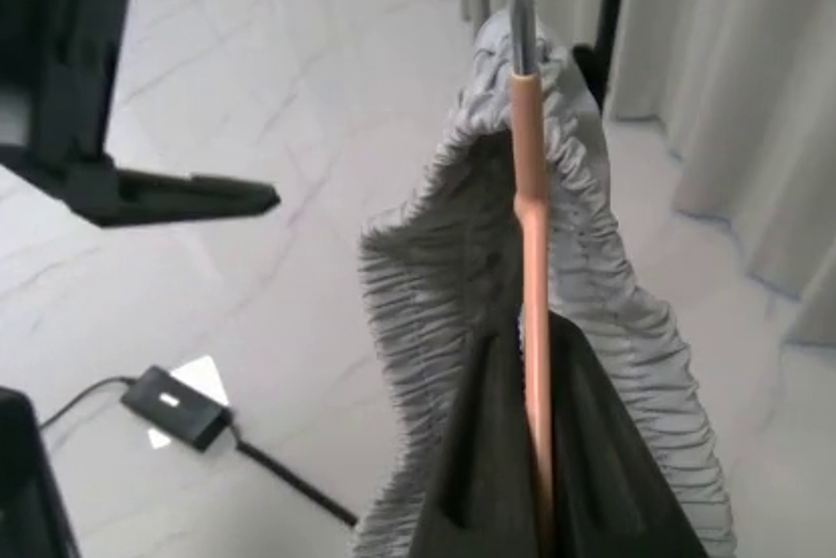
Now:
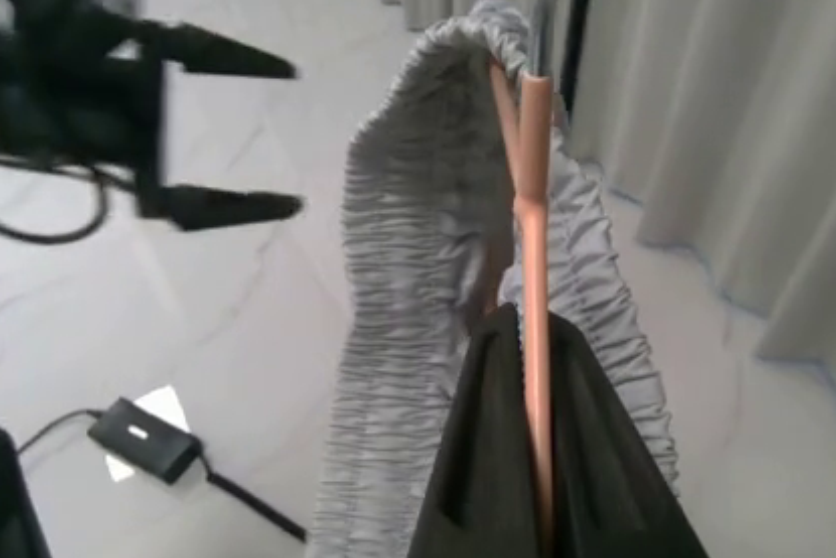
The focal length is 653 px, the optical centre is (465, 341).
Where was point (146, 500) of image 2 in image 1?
[177, 468]
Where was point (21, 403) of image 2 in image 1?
[58, 369]
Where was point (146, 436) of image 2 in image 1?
[176, 404]
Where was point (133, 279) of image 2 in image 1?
[167, 247]
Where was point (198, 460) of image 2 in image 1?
[228, 429]
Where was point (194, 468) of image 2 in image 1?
[223, 437]
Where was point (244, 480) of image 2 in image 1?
[274, 450]
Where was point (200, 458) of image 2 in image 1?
[230, 427]
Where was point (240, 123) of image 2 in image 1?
[273, 91]
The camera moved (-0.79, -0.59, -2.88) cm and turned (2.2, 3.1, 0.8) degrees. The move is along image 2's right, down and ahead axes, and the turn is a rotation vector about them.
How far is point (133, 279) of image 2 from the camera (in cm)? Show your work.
Same point in image 1: (167, 247)
Lens distortion: small
Without the rotation = (167, 247) rotated by (-2.2, -3.1, -0.8) degrees = (124, 275)
Shift in x = 124 - 133 = -9 px, too small to triangulate
Estimated depth ≈ 156.0 cm
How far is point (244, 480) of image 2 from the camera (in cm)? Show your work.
Same point in image 1: (274, 450)
Lens distortion: small
Without the rotation = (274, 450) rotated by (-2.2, -3.1, -0.8) degrees = (235, 481)
Shift in x = 235 - 244 = -9 px, too small to triangulate
Estimated depth ≈ 126.1 cm
